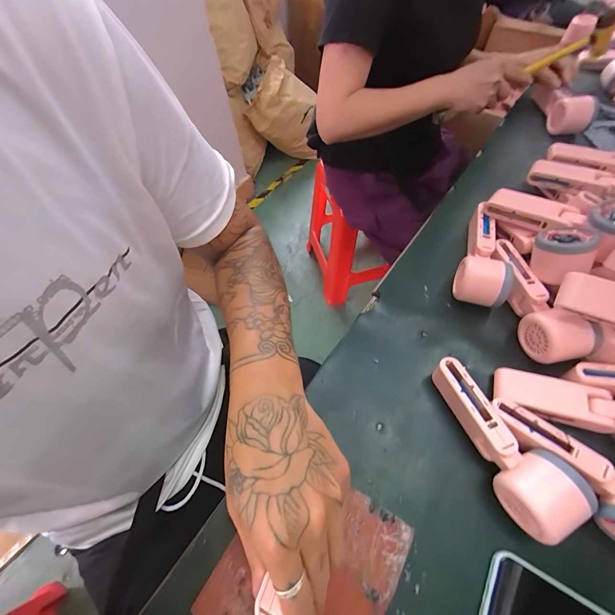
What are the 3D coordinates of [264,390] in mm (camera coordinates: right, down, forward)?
(-33, 64, 233)

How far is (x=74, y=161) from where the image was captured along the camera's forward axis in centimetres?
19.0

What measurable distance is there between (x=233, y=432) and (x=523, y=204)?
17.66 inches

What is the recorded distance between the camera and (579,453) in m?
0.278

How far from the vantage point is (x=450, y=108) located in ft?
1.757

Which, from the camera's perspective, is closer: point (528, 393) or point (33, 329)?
point (33, 329)

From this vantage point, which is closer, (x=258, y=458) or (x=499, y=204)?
(x=258, y=458)

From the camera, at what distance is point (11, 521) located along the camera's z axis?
13.99 inches

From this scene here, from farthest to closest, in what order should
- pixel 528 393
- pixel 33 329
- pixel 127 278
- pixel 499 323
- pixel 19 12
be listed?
1. pixel 499 323
2. pixel 528 393
3. pixel 127 278
4. pixel 33 329
5. pixel 19 12

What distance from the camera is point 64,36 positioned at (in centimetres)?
16.8

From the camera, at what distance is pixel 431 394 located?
0.361 metres

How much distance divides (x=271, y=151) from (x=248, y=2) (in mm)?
557

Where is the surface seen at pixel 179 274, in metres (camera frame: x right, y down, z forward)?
(-0.136, -0.035, 0.325)

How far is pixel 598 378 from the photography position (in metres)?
0.313

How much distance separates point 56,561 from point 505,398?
1258 mm

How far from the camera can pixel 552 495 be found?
0.250 meters

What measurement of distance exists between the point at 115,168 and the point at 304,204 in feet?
5.021

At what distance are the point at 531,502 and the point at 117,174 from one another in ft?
1.351

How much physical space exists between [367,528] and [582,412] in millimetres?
243

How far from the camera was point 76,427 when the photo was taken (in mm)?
252

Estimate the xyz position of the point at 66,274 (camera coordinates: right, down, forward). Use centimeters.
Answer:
(-16.0, -2.2, 20.2)

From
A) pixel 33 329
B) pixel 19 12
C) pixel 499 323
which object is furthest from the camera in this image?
pixel 499 323
